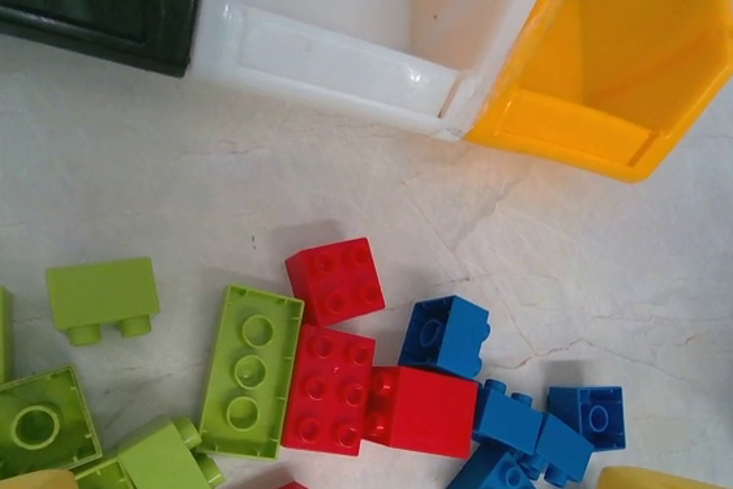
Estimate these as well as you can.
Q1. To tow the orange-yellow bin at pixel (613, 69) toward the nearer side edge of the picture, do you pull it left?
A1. no

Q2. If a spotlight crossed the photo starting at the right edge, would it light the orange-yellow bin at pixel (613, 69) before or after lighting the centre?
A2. before

